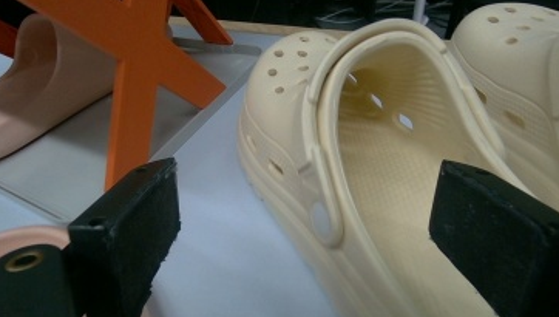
<question>If I'm looking through this camera, how far away is the point at (525, 166)? Measure in centimeters. Leave out the unit.</question>
<answer>18.5</answer>
<question>How far is the point at (321, 36) from where the picture was taken? Measure in centimeters. Leave out the unit.</question>
<answer>25.2</answer>
<question>The point at (14, 65): less than 50 centimeters from camera?</question>
<answer>yes</answer>
<question>What's the distance from my viewpoint to the point at (396, 186)? Measure in centimeters. Leave out the unit.</question>
<answer>18.4</answer>
<question>Work out how far the point at (90, 235) is from the camera's viewpoint. Measure in centimeters. Leave out the unit.</question>
<answer>6.2</answer>
<question>Where along the depth axis is the point at (175, 260), counting from the camera? Measure in centimeters. Leave out the unit.</question>
<answer>19.9</answer>
